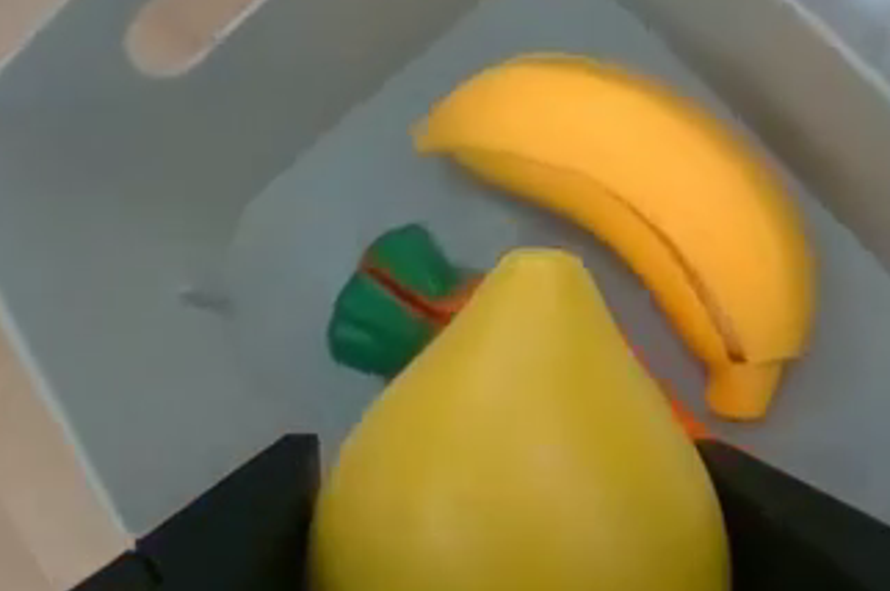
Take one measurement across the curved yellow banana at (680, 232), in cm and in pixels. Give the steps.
Actual size ≈ 8.0 cm
Edge pixels: (495, 67), (802, 341)
Size in the image = √((802 − 495)² + (341 − 67)²) = 411 px
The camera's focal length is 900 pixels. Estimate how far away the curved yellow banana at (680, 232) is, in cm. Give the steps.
Depth = focal length × actual size / size in the image = 900 × 8.0 / 411 = 17.5 cm
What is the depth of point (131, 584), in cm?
6.9
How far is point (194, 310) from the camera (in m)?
0.210
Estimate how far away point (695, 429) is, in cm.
18.3
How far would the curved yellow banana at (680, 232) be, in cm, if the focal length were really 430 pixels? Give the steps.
Depth = focal length × actual size / size in the image = 430 × 8.0 / 411 = 8.4 cm
